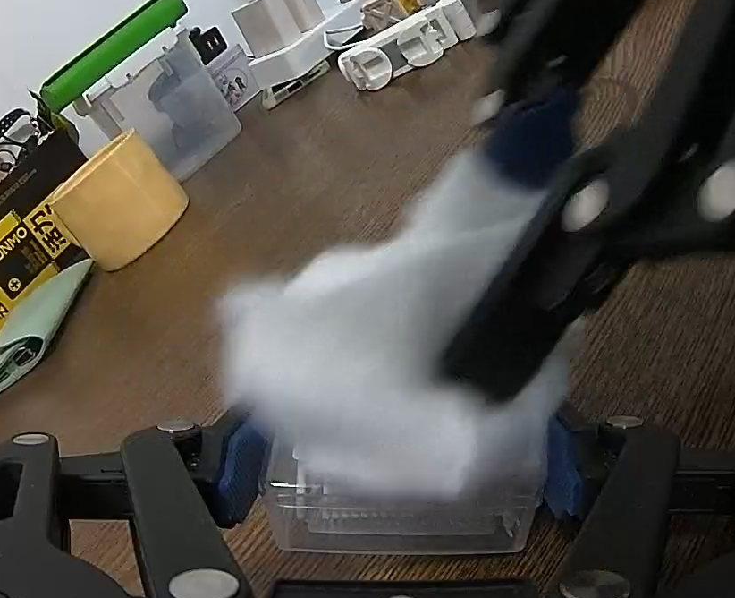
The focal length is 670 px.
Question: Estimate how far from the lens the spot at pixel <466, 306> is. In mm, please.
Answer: 117 millimetres

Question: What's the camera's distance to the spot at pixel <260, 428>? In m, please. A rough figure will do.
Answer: 0.13 metres

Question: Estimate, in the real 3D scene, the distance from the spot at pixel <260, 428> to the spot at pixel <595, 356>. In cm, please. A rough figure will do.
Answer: 10 centimetres

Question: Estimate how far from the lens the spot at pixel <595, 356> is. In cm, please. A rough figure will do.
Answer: 17 centimetres

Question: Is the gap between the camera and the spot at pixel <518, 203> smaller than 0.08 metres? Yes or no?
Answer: No

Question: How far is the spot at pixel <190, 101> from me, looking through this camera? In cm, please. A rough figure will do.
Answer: 59 centimetres

